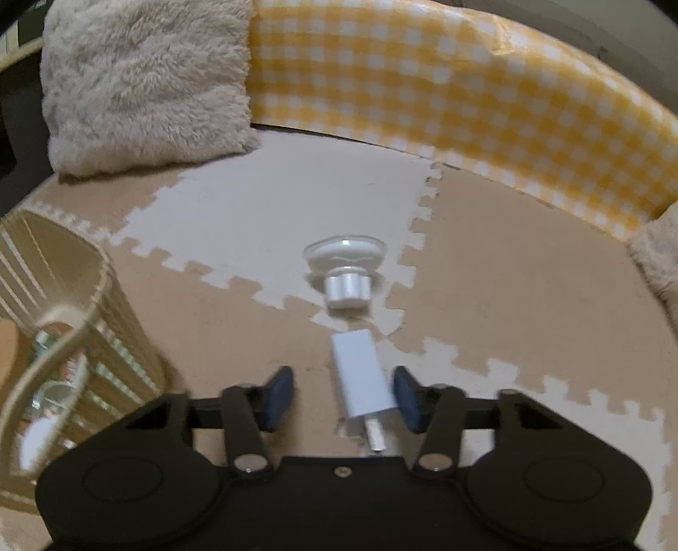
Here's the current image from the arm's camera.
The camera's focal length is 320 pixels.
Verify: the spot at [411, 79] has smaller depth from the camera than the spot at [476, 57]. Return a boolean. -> False
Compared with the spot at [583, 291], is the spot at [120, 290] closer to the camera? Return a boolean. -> True
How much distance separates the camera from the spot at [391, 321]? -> 21.4 cm.
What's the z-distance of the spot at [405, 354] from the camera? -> 19.7 cm.
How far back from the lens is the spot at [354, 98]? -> 35.6 cm.
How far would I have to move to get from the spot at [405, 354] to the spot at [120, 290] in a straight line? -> 16.4 cm.
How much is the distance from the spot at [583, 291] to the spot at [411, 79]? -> 30.3 cm.
